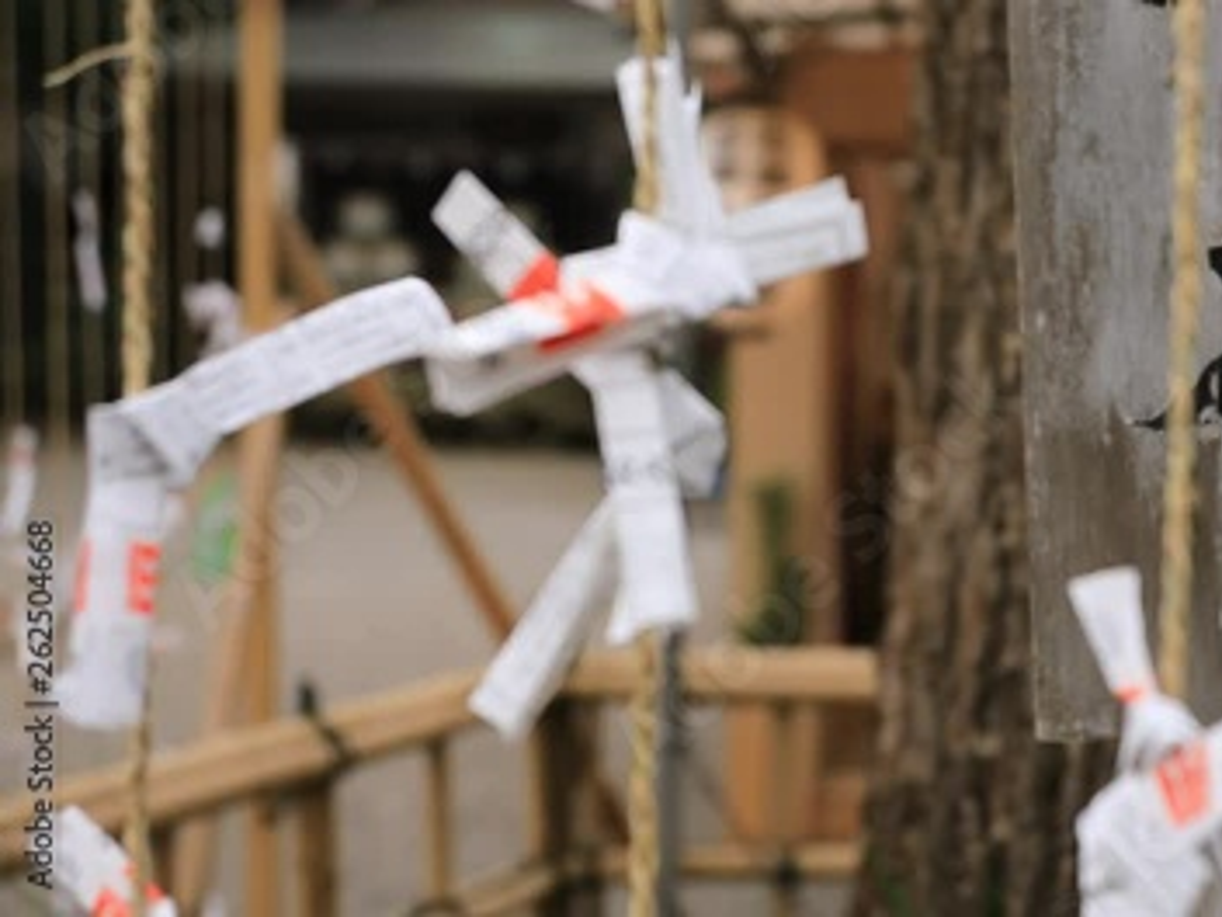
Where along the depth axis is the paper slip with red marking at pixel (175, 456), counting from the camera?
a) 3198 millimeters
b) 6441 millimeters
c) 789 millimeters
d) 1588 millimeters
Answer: c)
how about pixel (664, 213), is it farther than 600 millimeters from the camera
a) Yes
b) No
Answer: a)
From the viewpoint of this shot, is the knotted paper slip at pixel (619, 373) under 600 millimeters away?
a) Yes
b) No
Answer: b)
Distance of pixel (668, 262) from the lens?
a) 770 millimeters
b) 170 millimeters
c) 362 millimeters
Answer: a)
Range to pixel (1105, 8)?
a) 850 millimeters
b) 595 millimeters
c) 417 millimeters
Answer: a)
